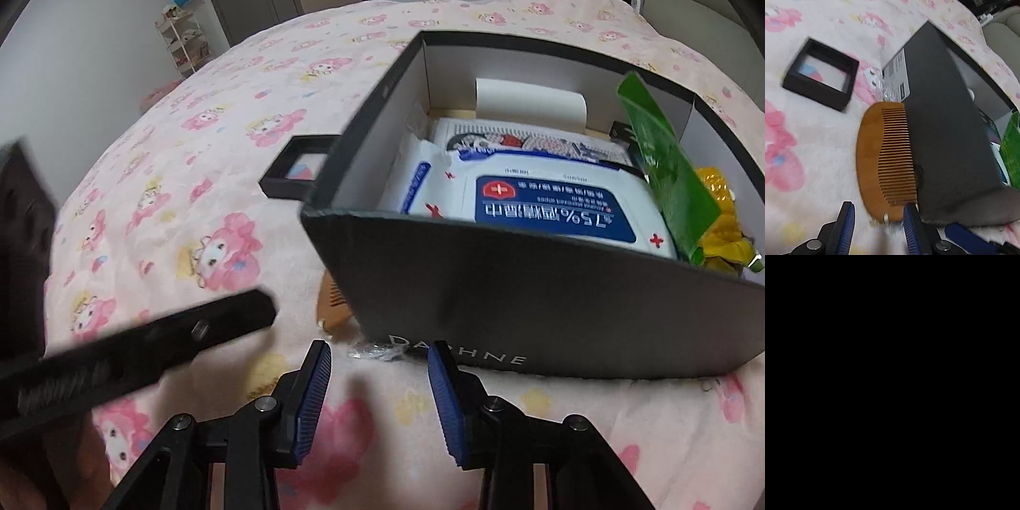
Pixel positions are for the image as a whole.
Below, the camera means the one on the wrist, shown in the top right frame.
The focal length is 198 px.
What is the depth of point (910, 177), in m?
0.167
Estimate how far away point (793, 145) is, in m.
0.145
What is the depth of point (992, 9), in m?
1.382
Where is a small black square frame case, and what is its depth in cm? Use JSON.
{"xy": [821, 73], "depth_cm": 19.4}
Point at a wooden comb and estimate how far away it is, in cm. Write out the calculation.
Pixel: (885, 157)
Edge pixels: (856, 166), (912, 158)
Span in the image = √((912 - 856)² + (166 - 158)²) = 57 px
True span ≈ 5.1 cm
Depth = focal length × true span / span in the image = 198 × 5.1 / 57 = 17.7 cm
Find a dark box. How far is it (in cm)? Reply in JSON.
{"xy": [946, 141], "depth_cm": 15.0}
